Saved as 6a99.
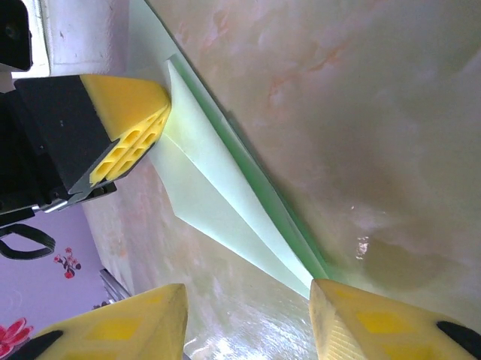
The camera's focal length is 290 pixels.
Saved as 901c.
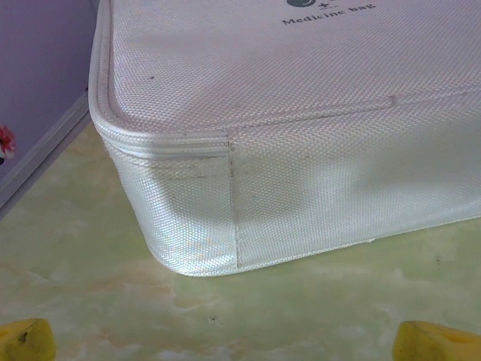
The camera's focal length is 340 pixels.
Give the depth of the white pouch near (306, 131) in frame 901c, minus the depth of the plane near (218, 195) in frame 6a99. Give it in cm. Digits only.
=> -2.9
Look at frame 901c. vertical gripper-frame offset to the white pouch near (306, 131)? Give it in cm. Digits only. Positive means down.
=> -3.6
